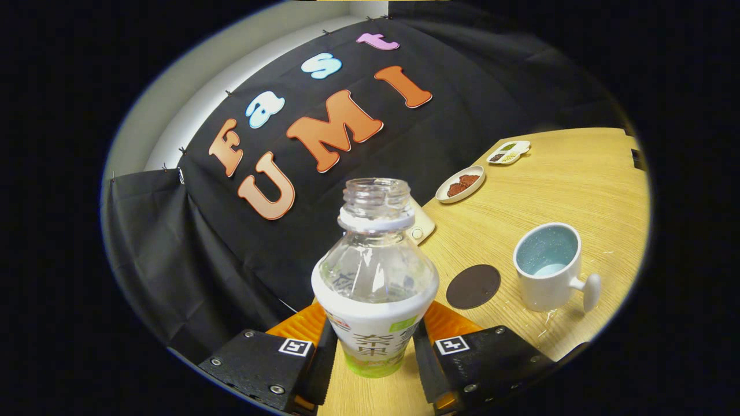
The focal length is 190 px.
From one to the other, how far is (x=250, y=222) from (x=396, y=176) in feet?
2.335

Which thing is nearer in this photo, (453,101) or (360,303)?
(360,303)

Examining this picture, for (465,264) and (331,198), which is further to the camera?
(331,198)

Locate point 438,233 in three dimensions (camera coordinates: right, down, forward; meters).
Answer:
(0.160, 0.052, 0.460)

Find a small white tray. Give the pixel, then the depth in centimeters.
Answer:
(509, 152), 51.4 centimeters

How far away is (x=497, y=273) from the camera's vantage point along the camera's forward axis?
23.4 cm

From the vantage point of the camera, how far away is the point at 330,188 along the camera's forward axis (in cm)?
74.9

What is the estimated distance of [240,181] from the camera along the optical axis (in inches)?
28.51

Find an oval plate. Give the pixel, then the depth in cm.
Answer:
[460, 184], 59.9 cm

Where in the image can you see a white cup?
(548, 266)

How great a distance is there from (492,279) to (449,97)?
0.899 meters

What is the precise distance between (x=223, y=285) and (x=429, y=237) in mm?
898

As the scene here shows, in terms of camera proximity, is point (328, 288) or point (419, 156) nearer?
point (328, 288)

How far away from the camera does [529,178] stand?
13.84 inches

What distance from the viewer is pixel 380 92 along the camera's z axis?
0.676 metres

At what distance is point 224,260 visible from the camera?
672mm

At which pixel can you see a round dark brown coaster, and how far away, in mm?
(473, 286), 245 mm

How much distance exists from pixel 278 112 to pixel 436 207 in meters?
0.841

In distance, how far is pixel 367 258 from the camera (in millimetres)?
78

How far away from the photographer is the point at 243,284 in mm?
669

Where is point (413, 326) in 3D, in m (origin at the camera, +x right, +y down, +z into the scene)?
(0.020, 0.069, 0.084)

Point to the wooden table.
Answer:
[578,185]

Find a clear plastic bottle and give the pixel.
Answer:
(374, 277)
